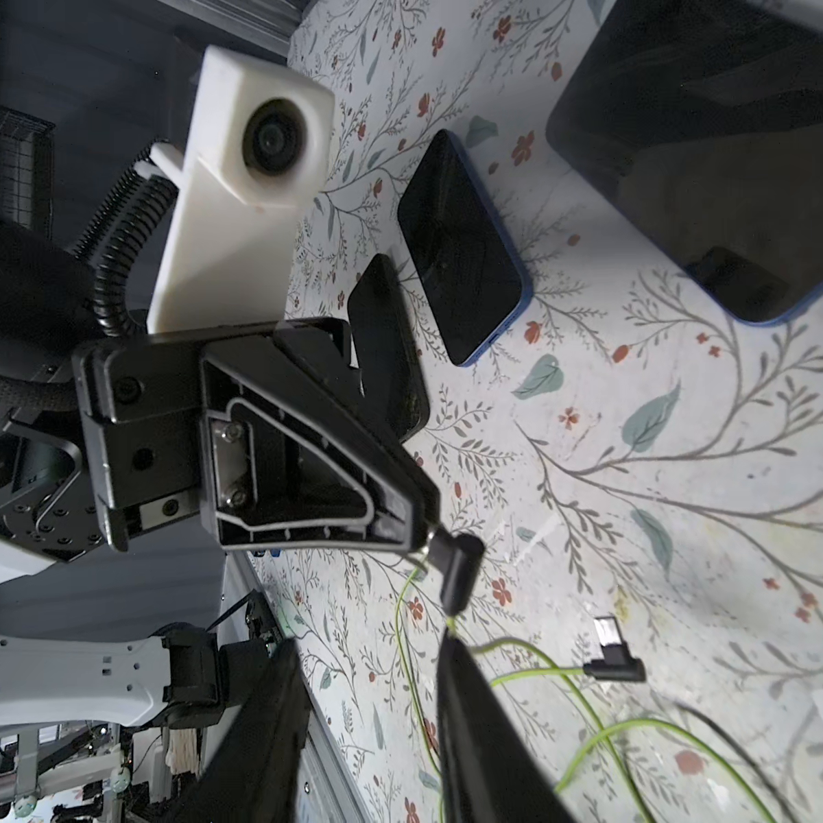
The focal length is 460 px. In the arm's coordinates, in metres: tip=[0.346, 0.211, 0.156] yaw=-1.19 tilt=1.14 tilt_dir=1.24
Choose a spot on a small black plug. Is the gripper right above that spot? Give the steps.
Small black plug: at (457, 570)
Going straight down, the gripper lands at: (720, 592)
Gap right in the image ≈ 0.007 m (measured in the arm's xy plane; from this camera angle, the point appears left of the landing spot)
Gap up in the image ≈ 0.018 m
Image right, in the arm's axes = (cos(yaw), sin(yaw)) = (cos(-1.19), sin(-1.19)) = (0.372, -0.928)
Image up, in the arm's axes = (-sin(yaw), cos(yaw)) = (0.928, 0.372)
Move = gap right × image right + gap up × image up = 0.007 × (0.372, -0.928) + 0.018 × (0.928, 0.372) = (0.019, 0.000) m
Target = tip + move = (0.346, 0.211) + (0.019, 0.000) = (0.365, 0.211) m
Length of the move = √(0.019² + 0.000²) = 0.019 m
Lined up (within 0.02 m)? 0.019 < 0.02, so yes
